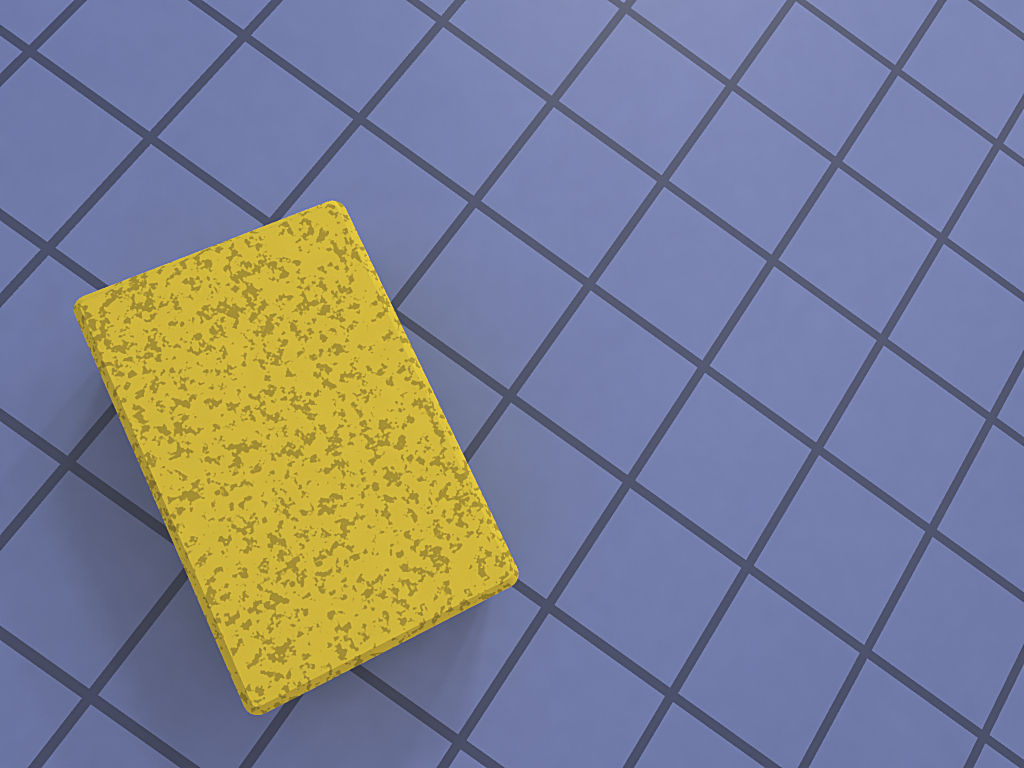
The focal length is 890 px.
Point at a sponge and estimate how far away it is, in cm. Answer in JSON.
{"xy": [294, 452], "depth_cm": 20.0}
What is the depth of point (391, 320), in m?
0.209
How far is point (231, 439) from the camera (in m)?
0.198
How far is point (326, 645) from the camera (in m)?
0.193
